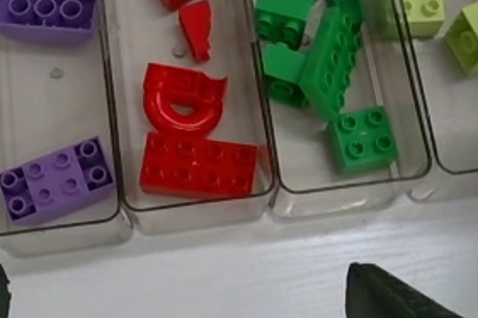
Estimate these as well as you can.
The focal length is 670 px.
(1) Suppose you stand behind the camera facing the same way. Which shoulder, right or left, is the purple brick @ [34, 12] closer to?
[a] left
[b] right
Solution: [a]
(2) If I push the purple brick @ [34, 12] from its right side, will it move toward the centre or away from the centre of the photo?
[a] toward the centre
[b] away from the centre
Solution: [b]
